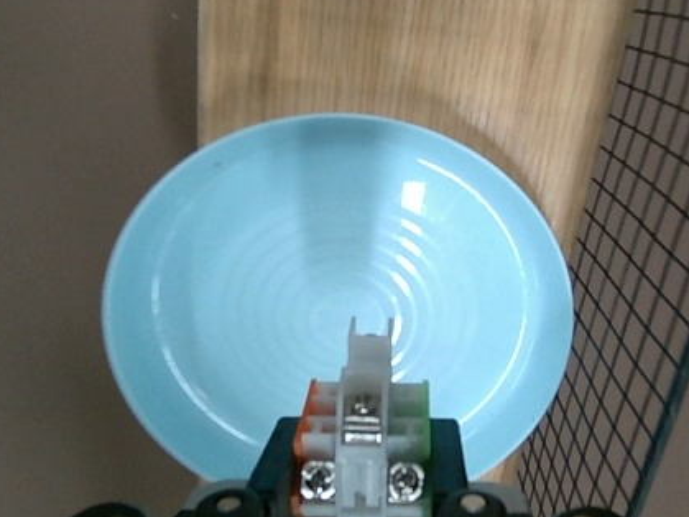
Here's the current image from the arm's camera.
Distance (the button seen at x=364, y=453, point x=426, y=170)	13.4 cm.
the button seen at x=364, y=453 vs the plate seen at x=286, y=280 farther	The plate.
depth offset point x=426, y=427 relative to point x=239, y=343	-13.9 cm.
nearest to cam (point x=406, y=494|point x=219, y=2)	Point x=406, y=494.
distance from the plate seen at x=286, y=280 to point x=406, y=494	14.2 cm.
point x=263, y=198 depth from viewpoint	24.9 cm.
